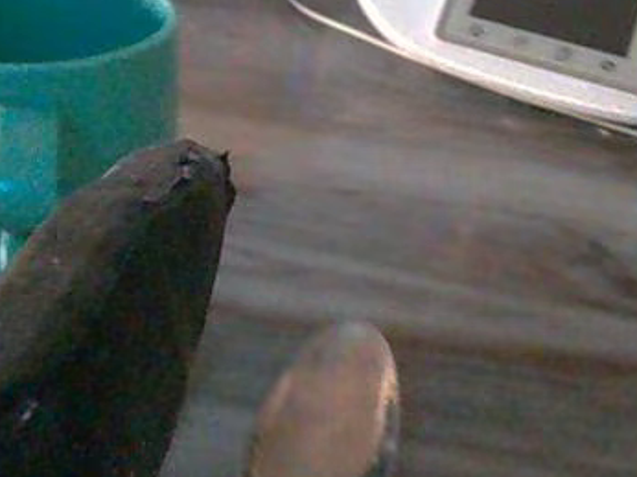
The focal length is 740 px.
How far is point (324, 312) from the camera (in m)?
0.258
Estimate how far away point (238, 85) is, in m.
0.395
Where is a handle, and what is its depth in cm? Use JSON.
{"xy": [23, 139], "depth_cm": 18.9}
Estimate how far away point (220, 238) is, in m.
0.095
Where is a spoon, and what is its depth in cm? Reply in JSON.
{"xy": [321, 452], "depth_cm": 20.4}
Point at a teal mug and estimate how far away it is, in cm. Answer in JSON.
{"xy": [30, 74], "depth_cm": 19.0}
